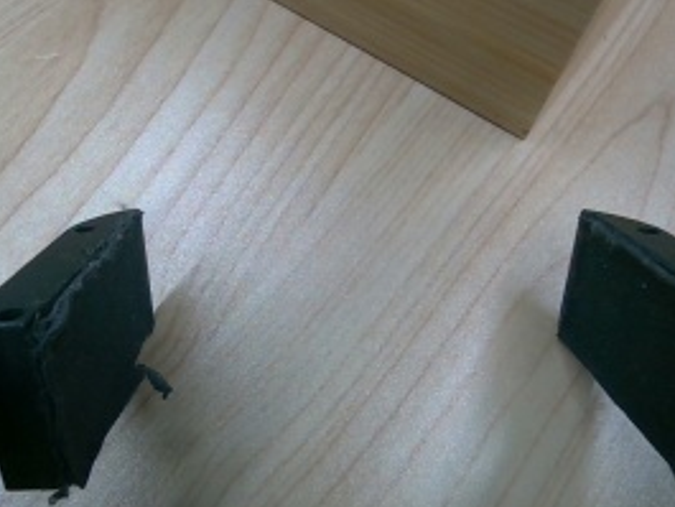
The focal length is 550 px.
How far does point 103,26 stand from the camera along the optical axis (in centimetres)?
13.2

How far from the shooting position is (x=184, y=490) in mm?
88

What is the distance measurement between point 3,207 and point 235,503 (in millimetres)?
75

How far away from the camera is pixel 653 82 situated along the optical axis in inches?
5.13

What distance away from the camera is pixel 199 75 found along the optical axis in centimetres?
12.6

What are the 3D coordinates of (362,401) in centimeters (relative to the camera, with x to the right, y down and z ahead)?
(0.4, 2.6, 9.6)

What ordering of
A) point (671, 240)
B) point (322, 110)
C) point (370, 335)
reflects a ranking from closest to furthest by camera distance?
1. point (671, 240)
2. point (370, 335)
3. point (322, 110)

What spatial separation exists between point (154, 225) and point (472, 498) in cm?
7.7

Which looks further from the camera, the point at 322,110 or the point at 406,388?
the point at 322,110

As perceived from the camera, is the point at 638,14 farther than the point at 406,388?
Yes

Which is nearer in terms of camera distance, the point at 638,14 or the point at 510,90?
the point at 510,90

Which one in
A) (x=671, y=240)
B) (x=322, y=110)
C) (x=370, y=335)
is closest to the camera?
(x=671, y=240)

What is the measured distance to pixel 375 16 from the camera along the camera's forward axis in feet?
0.393

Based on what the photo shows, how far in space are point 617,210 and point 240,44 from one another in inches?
3.60

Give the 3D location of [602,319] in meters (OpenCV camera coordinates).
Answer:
(0.040, 0.010, 0.085)

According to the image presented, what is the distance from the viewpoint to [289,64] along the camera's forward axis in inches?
5.06

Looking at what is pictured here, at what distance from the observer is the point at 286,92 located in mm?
125

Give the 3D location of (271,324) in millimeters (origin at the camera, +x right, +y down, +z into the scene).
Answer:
(-12, 13, 101)

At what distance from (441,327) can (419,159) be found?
0.122ft

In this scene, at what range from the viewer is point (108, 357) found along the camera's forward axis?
0.247 ft

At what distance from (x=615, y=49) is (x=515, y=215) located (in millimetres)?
55

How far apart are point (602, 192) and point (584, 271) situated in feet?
0.117

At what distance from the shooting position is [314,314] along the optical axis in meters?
0.102
